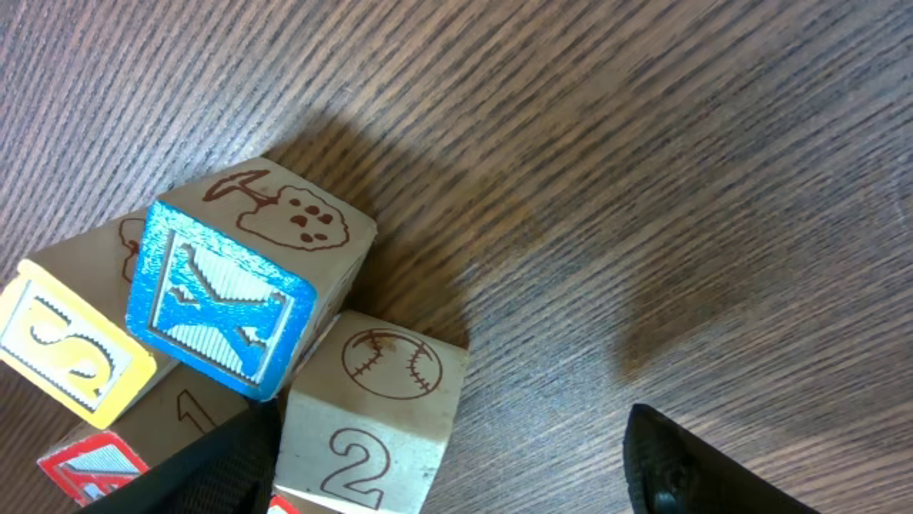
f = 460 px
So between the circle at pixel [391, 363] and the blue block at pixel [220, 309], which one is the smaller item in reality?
The circle.
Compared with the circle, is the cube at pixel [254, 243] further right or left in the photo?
Left.
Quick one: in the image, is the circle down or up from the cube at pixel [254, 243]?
Down.
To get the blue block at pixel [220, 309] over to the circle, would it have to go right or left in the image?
Right.
